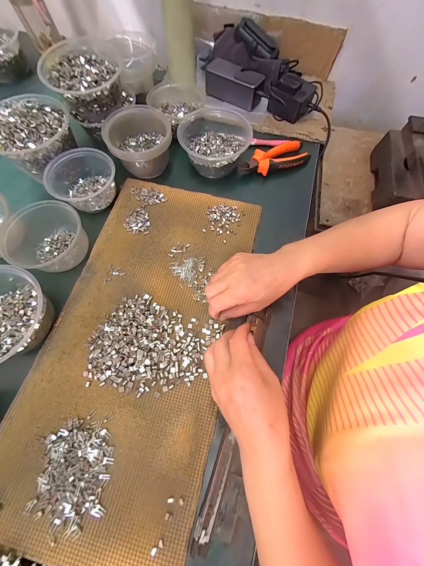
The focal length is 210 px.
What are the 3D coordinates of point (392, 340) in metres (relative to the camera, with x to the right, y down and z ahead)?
(0.174, 0.055, 0.199)

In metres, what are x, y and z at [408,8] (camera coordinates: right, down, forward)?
(0.381, -0.530, 0.399)

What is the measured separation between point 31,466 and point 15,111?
52.7cm

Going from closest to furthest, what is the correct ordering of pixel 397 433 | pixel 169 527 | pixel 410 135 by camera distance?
1. pixel 397 433
2. pixel 169 527
3. pixel 410 135

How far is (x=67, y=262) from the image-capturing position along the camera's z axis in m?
0.347

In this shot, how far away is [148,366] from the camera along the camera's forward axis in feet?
0.940

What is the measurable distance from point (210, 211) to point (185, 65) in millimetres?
361

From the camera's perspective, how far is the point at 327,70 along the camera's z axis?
0.505 metres

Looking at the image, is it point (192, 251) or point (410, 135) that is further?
point (410, 135)

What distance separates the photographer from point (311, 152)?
1.441ft

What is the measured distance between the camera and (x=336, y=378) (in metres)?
0.233

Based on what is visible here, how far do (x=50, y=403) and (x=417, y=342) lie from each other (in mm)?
421

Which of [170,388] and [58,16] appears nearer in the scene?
[170,388]

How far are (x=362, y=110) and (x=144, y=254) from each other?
0.681 meters

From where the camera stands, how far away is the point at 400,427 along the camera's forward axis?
0.548 ft

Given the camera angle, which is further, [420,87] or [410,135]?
[420,87]

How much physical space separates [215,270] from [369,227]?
0.749 ft

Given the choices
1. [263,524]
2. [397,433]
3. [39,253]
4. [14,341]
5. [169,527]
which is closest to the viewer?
[397,433]

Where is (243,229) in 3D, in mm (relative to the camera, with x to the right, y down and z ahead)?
(56, -95, 369)

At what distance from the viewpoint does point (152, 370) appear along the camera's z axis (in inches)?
11.20

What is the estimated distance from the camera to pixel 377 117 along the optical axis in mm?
550

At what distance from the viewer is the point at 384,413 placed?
0.179m

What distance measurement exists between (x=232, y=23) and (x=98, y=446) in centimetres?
84.6
